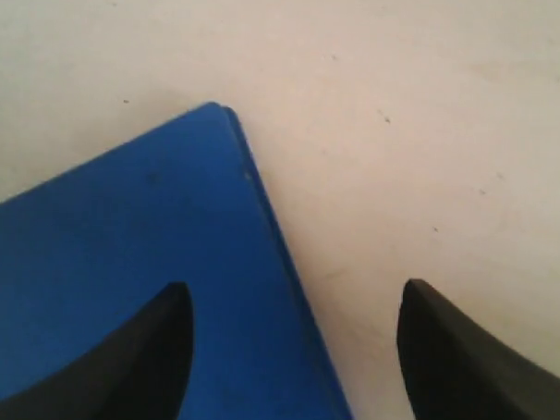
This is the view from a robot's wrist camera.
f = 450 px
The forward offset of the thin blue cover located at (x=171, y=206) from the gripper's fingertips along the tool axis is 47 mm.
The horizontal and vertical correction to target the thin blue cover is 42 mm to the left and 11 mm up.
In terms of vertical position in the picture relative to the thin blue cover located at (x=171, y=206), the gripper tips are further down.
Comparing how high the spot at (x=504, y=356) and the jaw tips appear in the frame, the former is lower.
